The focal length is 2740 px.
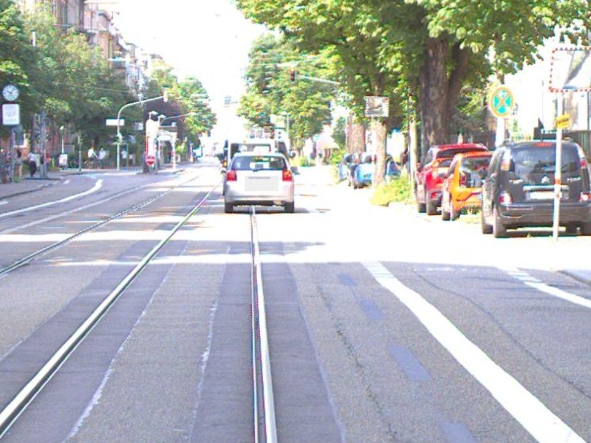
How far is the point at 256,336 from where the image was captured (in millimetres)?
23406

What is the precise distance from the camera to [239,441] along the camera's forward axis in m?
15.0

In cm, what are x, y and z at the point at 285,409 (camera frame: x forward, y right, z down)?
(1728, -7, 118)

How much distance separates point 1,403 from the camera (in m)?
17.2

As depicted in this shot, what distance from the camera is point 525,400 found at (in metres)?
17.6

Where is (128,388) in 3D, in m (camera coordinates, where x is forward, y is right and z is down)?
(18.64, -1.14, 1.13)

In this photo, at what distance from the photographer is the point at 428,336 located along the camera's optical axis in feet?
77.3

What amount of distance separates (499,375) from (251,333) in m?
4.76

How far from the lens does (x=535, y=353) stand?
2206 centimetres

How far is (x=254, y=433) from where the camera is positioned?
50.3 feet

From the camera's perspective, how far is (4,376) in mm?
19061

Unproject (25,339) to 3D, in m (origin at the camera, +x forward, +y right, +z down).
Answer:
(23.08, -2.27, 0.99)

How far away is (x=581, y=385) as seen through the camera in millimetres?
19047
